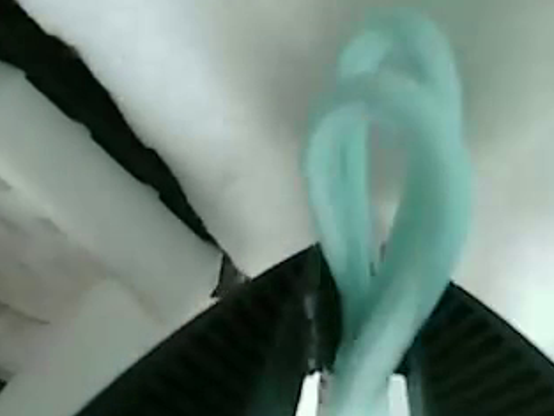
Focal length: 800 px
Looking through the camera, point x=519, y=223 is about 13 cm away.
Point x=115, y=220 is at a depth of 15 cm.
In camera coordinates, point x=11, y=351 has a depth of 17 cm.
